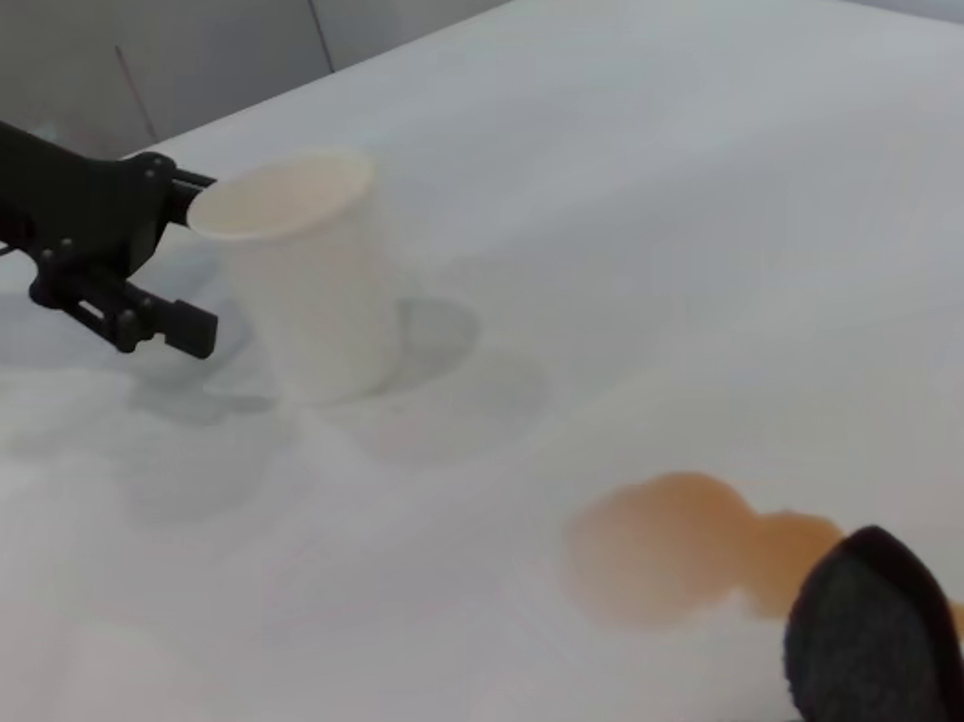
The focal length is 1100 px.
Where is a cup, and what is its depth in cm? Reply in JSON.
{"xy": [315, 273], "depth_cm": 40.2}
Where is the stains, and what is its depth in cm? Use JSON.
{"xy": [681, 543], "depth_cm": 33.0}
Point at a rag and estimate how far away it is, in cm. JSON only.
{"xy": [875, 657], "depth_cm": 23.3}
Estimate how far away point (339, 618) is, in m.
0.340
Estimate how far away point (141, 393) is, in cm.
48.4
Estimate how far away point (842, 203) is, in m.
0.471
